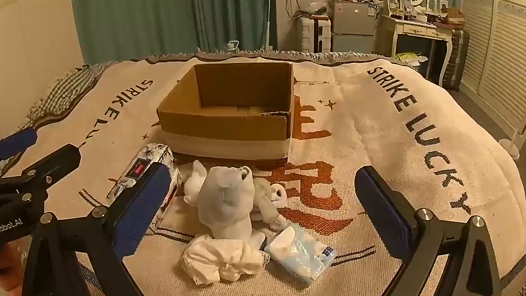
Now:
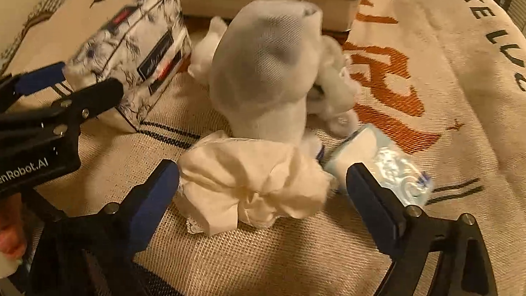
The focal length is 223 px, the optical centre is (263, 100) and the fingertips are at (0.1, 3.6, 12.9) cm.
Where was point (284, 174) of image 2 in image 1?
[239, 254]
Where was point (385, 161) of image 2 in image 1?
[299, 244]
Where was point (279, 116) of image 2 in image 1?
[234, 228]
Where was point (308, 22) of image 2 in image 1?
[243, 183]
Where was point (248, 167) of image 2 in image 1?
[221, 252]
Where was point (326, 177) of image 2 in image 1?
[261, 254]
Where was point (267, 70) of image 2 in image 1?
[225, 210]
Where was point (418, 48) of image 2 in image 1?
[344, 155]
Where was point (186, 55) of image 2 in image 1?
[180, 185]
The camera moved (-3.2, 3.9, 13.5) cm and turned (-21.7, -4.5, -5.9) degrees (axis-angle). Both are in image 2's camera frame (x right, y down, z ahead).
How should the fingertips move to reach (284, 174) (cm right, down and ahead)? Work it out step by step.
In image 1: (239, 254)
Lens distortion: too large to triangulate
Depth by eye ≈ 11.0 cm
Right of the camera ≈ 1.1 cm
Down from the camera ≈ 3.8 cm
From the fingertips = (right, down, depth) - fingertips = (1.1, 3.8, 11.0) - (0.1, 3.6, 12.9) = (1.0, 0.2, -1.9) cm
Would closing now pinch that exact spot? yes
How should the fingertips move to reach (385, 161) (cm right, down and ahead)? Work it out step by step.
In image 1: (299, 244)
Lens distortion: too large to triangulate
Depth by eye ≈ 12.8 cm
Right of the camera ≈ 8.1 cm
Down from the camera ≈ 4.1 cm
From the fingertips = (right, down, depth) - fingertips = (8.1, 4.1, 12.8) - (0.1, 3.6, 12.9) = (8.0, 0.5, -0.1) cm
Would closing now pinch that exact spot? no
